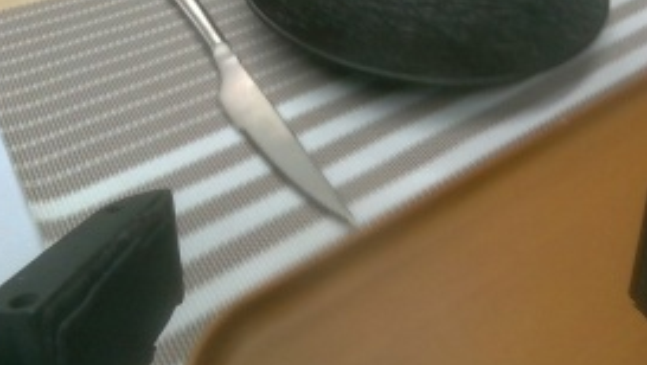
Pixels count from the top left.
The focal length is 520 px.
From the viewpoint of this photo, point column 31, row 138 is 0.234 metres away.
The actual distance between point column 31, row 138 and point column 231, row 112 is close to 0.087 metres.
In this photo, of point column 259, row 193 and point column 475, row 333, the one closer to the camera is point column 475, row 333.
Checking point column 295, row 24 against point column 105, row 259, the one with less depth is point column 105, row 259.
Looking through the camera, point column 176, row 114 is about 0.244 metres away.
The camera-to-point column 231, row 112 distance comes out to 0.242 metres.
